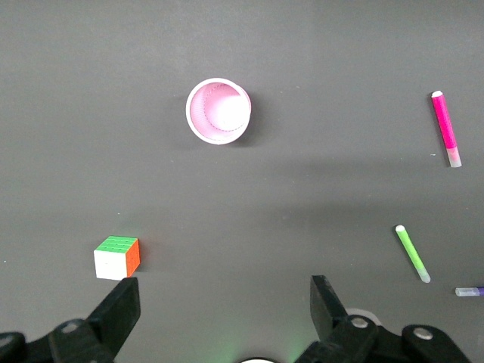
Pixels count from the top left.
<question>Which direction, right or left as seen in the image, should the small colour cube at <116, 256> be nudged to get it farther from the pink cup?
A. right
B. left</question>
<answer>B</answer>
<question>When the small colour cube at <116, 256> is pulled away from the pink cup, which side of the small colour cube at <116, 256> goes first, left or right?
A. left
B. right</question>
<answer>A</answer>
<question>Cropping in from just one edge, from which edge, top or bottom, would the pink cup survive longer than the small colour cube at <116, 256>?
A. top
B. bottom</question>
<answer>B</answer>
